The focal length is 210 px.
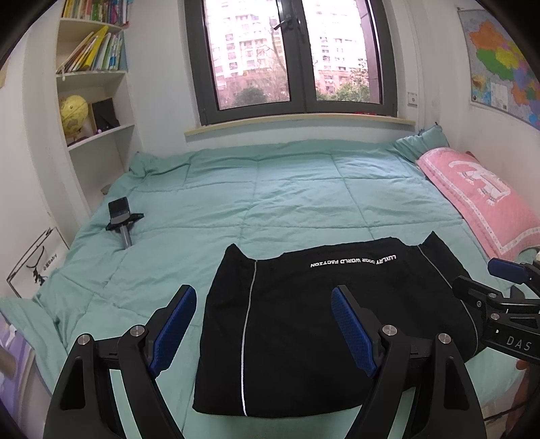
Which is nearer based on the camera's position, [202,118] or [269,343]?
[269,343]

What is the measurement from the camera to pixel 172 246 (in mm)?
568

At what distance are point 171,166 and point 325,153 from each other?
2.707 ft

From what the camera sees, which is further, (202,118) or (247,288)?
(202,118)

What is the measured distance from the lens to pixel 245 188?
0.807 m

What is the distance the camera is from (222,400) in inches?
7.76

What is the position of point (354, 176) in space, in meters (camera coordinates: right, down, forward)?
(0.381, -0.234, 0.832)

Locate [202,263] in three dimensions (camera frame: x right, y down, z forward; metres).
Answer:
(-0.162, 0.083, 0.503)

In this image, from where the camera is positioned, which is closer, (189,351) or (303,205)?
(189,351)

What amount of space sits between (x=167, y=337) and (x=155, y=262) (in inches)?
20.69

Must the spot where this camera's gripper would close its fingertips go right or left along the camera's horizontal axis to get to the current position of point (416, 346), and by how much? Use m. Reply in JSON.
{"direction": "right", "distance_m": 0.063}

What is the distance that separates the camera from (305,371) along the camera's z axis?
8.58 inches

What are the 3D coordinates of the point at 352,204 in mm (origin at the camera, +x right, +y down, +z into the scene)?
(290, -87, 665)

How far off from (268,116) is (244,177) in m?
0.404

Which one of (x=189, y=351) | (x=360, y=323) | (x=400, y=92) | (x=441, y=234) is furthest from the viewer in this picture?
(x=400, y=92)

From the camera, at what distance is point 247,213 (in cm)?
66.9

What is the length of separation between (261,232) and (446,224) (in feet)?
2.045

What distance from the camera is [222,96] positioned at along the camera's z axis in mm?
1026

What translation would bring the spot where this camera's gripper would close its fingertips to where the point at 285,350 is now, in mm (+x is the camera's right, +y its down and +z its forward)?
(25, 126, 117)

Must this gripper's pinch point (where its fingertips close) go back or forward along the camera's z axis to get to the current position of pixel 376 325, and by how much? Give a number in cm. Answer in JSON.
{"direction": "back", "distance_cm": 5.4}

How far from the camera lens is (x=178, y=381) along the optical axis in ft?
0.854

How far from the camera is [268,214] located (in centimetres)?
65.2

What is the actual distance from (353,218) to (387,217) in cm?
12.3

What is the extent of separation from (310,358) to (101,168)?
133.1cm

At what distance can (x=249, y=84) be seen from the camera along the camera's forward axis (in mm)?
989

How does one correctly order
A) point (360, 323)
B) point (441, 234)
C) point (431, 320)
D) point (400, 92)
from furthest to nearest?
point (400, 92), point (441, 234), point (431, 320), point (360, 323)

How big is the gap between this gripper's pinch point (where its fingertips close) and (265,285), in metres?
0.247
